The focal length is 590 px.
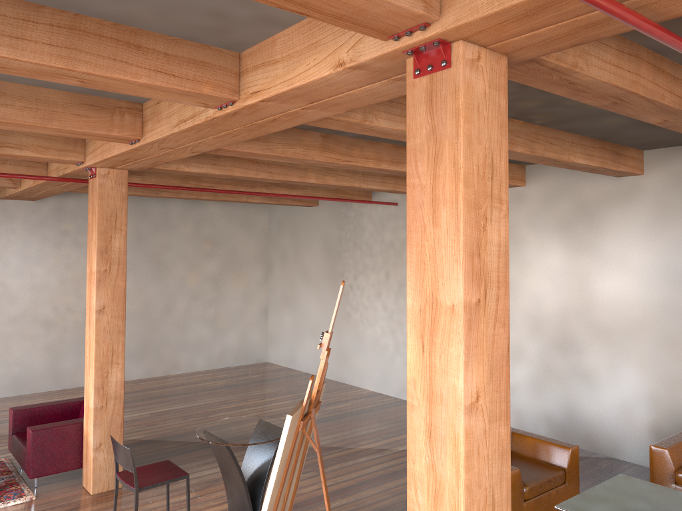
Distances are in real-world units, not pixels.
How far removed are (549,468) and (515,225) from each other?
10.9ft

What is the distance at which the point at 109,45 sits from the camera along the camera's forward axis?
9.30ft

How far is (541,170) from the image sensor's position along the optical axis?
24.2 feet

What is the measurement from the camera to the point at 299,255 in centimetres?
1139

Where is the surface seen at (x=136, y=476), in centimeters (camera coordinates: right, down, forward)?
(-135, 164, 390)

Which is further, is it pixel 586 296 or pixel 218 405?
pixel 218 405

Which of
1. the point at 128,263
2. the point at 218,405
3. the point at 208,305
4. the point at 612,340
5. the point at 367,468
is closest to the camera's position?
the point at 367,468

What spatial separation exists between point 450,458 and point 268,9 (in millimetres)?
2062

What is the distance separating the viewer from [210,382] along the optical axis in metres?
10.2

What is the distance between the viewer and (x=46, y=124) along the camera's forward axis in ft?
13.1

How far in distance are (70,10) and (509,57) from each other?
6.49ft

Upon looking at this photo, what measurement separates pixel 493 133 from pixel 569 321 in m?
5.37

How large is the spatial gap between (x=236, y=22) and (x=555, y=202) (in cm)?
539

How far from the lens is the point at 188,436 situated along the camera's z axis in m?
7.25

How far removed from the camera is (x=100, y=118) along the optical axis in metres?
4.23

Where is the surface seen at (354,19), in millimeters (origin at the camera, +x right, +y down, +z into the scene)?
(49, -755, 2132)

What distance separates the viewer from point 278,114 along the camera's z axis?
346cm

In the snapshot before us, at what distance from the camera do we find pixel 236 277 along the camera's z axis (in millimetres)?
11774

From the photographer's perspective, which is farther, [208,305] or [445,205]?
[208,305]

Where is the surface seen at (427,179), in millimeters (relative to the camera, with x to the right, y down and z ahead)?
(339, -190, 2320)

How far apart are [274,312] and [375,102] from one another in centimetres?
932

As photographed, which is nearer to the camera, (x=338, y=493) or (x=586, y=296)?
(x=338, y=493)

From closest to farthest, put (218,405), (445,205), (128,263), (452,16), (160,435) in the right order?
(452,16), (445,205), (160,435), (218,405), (128,263)
